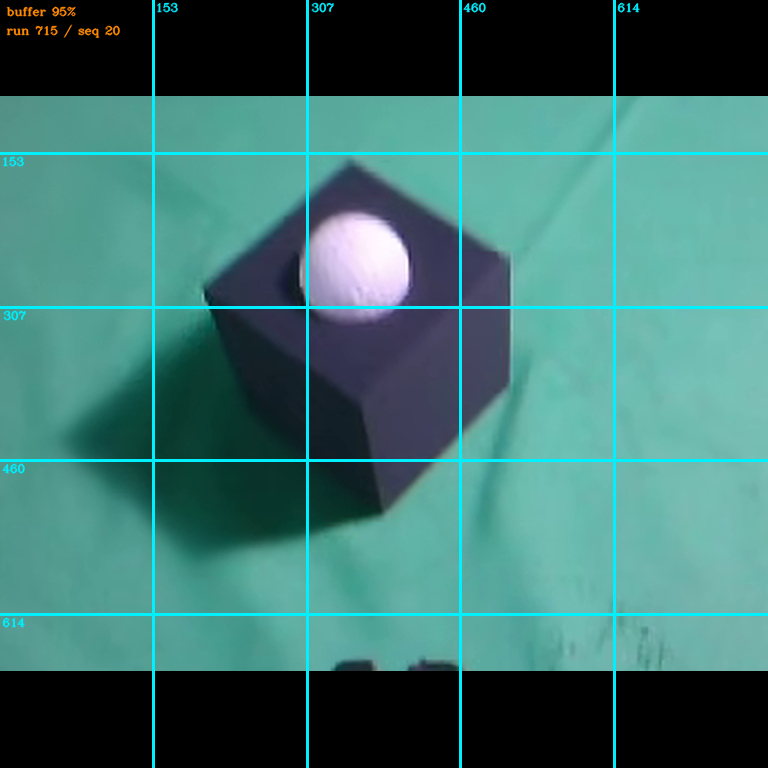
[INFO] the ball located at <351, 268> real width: 39 mm.
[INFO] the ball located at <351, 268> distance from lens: 382 mm.
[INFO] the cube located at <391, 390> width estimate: 114 mm.
